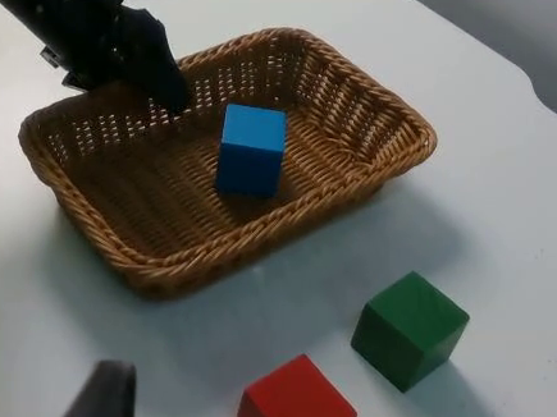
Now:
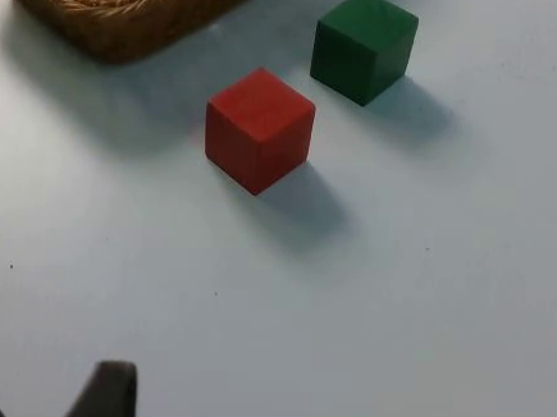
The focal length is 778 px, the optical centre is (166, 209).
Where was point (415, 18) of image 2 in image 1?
[466, 315]
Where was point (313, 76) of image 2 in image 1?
[354, 347]
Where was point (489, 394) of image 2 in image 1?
out of view
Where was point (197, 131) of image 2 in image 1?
[229, 398]
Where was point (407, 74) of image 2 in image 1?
[451, 359]
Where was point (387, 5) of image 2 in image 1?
[438, 295]
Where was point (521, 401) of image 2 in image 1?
out of view
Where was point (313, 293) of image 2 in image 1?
out of view
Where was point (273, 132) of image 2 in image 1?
out of view
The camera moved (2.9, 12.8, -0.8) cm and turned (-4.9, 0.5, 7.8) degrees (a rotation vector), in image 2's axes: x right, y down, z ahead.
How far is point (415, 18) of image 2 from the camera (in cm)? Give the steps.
Same point in image 1: (466, 315)
Lens distortion: small
Corrected for the turn = (466, 315) rotated by (4.9, -0.5, -7.8) degrees = (464, 207)
Shift in y = 207 - 18 = 189 px
Pixels from centre = 207 - 209 = -2 px
Depth = (focal length * move down - pixels from centre * move ahead) / shift = (778 * 12.8 - (-2) * (-0.8)) / 189 = (9958.4 - 1.6) / 189 = 9956.8 / 189 = 52.7 cm
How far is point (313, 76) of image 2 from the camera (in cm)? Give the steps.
Same point in image 1: (354, 347)
Lens distortion: small
Corrected for the turn = (354, 347) rotated by (4.9, -0.5, -7.8) degrees = (357, 253)
Shift in y = 253 - 76 = 177 px
Pixels from centre = 253 - 209 = 44 px
Depth = (focal length * move down - pixels from centre * move ahead) / shift = (778 * 12.8 - 44 * (-0.8)) / 177 = (9958.4 - (-35.2)) / 177 = 9993.6 / 177 = 56.5 cm
